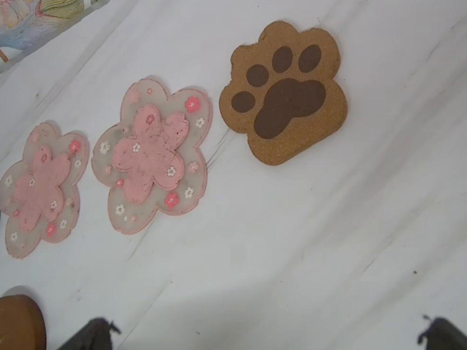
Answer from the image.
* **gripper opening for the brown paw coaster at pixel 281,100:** 0.11 m.
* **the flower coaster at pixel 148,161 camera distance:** 0.33 m.
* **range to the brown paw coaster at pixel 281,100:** 0.28 m.
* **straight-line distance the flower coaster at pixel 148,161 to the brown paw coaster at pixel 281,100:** 0.15 m.
